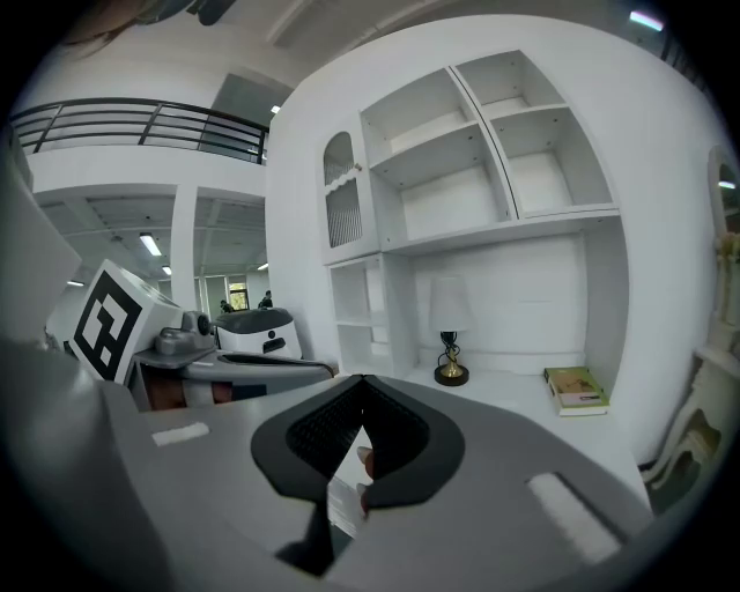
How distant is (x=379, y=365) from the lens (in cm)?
78.0

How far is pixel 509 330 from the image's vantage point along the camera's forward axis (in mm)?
539

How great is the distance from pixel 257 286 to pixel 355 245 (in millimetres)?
5754

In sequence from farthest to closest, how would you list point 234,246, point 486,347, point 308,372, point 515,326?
point 234,246 → point 486,347 → point 515,326 → point 308,372

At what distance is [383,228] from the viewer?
23.34 inches

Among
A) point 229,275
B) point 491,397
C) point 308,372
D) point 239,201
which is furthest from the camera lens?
point 229,275

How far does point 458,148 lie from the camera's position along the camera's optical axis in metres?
0.45

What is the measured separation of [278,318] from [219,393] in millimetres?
1187

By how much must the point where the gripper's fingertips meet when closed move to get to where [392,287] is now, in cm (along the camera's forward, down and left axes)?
(50.6, -6.5, -10.4)

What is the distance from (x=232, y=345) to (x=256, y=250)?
13.656 feet

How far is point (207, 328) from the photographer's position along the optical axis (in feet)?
0.41

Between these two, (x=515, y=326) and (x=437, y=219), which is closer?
(x=515, y=326)

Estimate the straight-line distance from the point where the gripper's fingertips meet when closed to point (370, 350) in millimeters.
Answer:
856

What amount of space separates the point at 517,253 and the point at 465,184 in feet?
1.09

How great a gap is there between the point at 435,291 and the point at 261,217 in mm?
3212

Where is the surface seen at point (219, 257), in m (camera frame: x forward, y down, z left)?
(3.890, -0.911, 3.961)

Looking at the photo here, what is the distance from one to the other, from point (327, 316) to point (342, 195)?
0.79m

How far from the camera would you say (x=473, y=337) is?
2.054 feet

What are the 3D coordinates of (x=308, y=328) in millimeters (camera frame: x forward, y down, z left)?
(1366, 311, 464)

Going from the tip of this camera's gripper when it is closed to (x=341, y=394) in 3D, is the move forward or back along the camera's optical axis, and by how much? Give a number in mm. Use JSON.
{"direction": "back", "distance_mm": 27}

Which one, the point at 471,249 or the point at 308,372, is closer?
the point at 308,372

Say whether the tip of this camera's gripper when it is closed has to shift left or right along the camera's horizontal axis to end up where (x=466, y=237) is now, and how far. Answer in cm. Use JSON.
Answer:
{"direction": "right", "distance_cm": 30.0}

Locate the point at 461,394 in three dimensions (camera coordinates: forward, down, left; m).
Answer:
(0.476, 0.339, -0.314)

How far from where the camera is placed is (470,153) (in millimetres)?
459

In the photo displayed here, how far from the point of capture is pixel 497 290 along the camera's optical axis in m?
0.56

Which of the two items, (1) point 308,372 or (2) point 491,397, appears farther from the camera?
(2) point 491,397

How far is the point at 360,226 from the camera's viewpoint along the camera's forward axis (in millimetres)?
602
